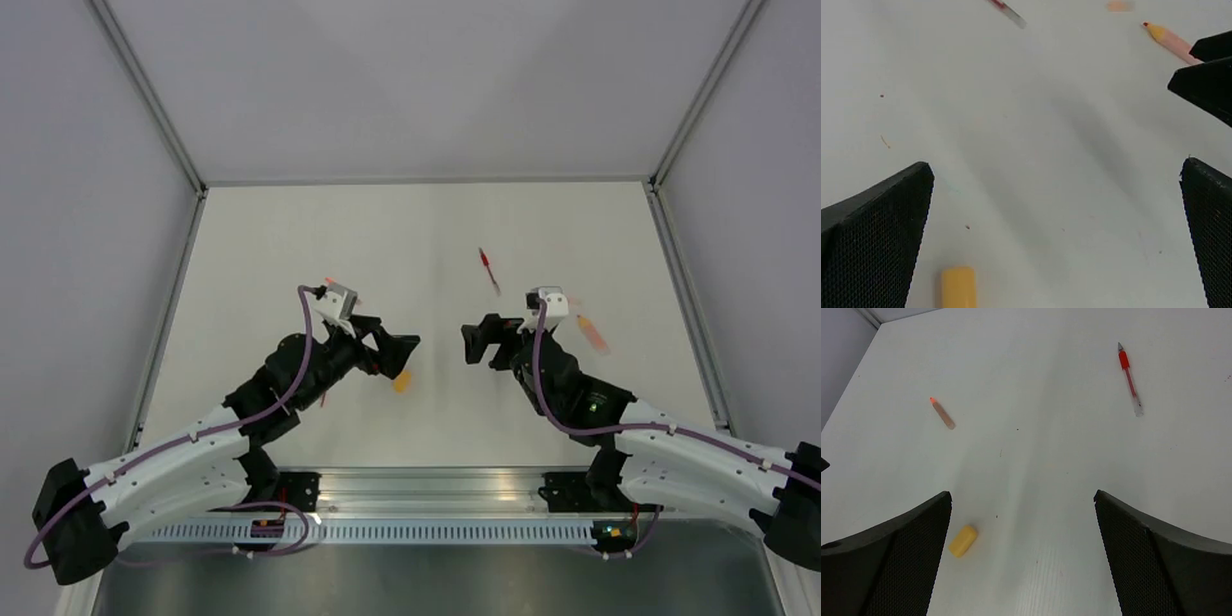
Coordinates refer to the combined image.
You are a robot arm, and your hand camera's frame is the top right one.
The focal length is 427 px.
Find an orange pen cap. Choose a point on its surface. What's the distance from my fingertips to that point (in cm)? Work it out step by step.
Where the fingertips would meet: at (1053, 170), depth ≈ 14.9 cm
Orange pen cap: at (957, 300), depth ≈ 29.4 cm
Ahead = object depth - fingertip depth = 29.4 - 14.9 = 14.5 cm
Right of the fingertips ≈ -6.9 cm
Down from the fingertips ≈ 10.9 cm
Straight-line distance = sqrt(ahead^2 + right^2 + down^2) = sqrt(14.5^2 + (-6.9)^2 + 10.9^2) = 19.4 cm
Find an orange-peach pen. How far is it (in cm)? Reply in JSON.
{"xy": [1169, 40], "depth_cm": 55.1}
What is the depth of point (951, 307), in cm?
29.1
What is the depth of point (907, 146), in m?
0.35
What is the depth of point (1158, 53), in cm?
54.0
